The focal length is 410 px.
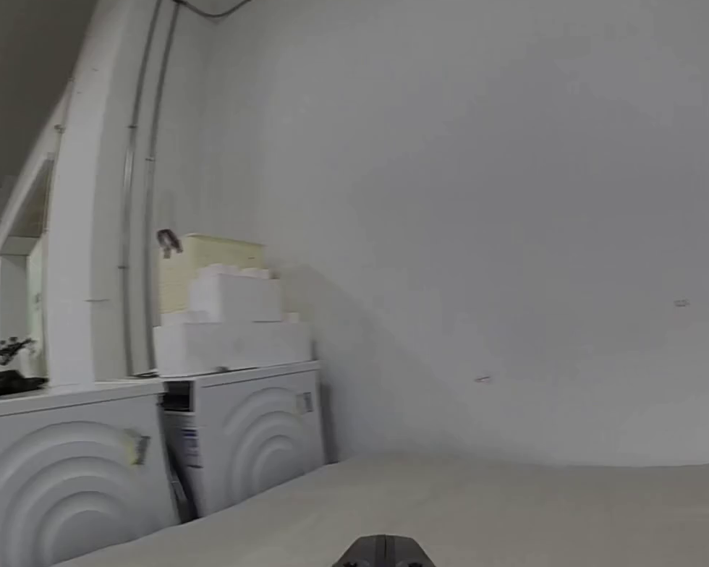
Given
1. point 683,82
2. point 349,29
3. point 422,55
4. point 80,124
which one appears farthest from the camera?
point 80,124

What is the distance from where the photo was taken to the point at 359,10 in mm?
1729

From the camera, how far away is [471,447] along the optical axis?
124.8 cm

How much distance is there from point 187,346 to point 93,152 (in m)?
1.371

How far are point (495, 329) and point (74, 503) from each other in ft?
4.140

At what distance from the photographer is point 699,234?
0.923 m

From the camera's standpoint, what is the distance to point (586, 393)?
1067 millimetres

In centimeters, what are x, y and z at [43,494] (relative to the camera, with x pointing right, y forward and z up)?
(-66.1, 61.5, -39.4)

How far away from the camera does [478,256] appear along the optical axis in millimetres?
1316

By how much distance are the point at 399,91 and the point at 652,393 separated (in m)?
1.411

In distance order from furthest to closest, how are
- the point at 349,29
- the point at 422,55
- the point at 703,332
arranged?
the point at 349,29 > the point at 422,55 > the point at 703,332

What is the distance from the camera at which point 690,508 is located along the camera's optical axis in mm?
549

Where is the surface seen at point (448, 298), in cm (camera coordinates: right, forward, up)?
(31.5, 136.3, -4.6)

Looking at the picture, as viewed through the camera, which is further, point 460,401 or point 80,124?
point 80,124

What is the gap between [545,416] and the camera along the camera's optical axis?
1125 millimetres

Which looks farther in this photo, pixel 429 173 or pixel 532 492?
pixel 429 173

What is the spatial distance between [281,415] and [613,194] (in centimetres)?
127.3

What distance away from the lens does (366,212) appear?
5.198 ft

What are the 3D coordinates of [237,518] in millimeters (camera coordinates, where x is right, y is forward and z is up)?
(-276, 797, -519)

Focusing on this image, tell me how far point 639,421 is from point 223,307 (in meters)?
1.310

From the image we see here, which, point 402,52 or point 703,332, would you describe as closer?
point 703,332

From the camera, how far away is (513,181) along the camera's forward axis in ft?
4.173

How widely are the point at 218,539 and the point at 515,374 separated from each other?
973mm
